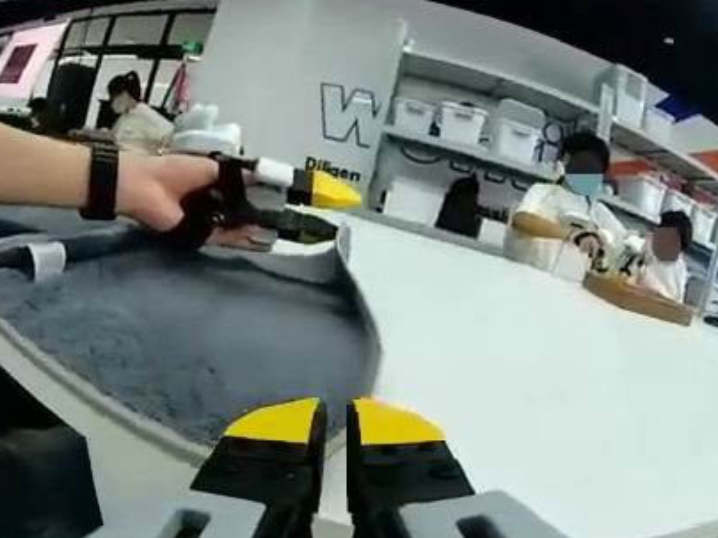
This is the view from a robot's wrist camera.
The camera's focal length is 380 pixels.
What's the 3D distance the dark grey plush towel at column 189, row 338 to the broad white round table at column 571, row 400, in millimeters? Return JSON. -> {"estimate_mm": 281}
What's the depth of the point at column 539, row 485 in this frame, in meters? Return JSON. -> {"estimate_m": 0.150}
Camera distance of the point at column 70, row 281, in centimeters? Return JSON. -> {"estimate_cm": 20.9}
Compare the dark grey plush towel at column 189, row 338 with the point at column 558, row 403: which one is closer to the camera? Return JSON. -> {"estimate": "dark grey plush towel at column 189, row 338"}
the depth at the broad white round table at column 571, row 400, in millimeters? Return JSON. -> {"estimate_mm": 251}
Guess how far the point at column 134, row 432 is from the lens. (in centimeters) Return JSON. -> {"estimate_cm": 12.4}
